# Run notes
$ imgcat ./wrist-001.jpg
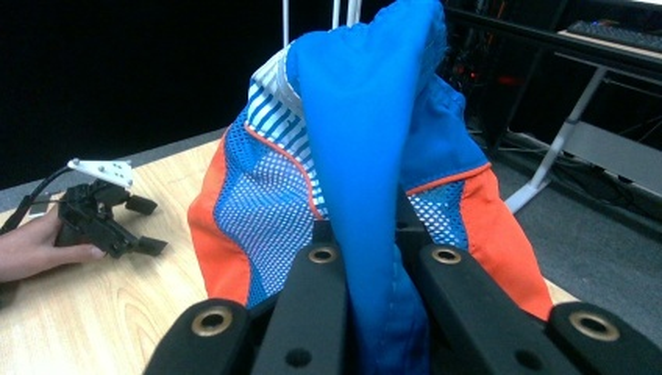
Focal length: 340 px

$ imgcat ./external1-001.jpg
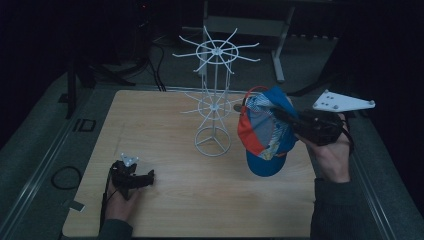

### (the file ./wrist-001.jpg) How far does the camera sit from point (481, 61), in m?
1.78 meters

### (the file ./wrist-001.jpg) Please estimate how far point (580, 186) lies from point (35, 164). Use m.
2.33 meters

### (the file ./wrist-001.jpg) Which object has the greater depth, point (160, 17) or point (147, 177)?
point (160, 17)

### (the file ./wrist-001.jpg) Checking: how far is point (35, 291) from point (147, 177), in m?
0.25 meters

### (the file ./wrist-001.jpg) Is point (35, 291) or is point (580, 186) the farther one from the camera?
point (580, 186)

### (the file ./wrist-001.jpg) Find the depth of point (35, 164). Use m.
1.28 meters

